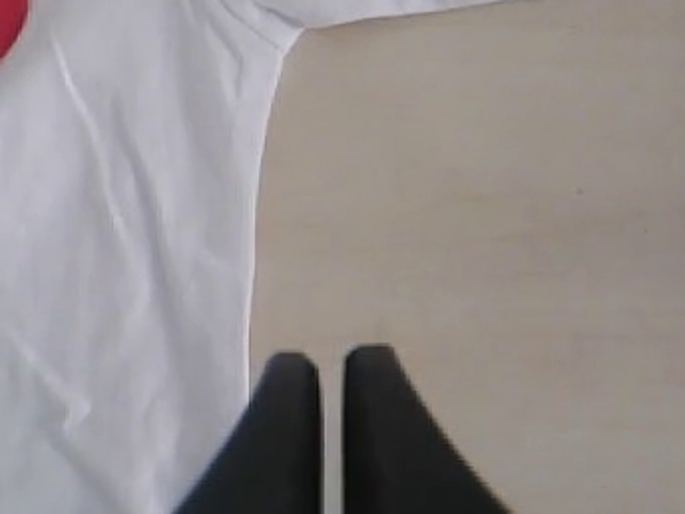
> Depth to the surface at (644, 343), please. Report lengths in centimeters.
24.4 centimeters
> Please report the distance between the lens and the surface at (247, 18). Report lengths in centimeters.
27.1 centimeters
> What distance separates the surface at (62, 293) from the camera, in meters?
0.270 meters
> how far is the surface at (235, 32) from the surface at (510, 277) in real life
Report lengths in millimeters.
102 millimeters
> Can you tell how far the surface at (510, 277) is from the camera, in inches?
9.9 inches
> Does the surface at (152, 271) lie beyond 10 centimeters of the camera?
yes
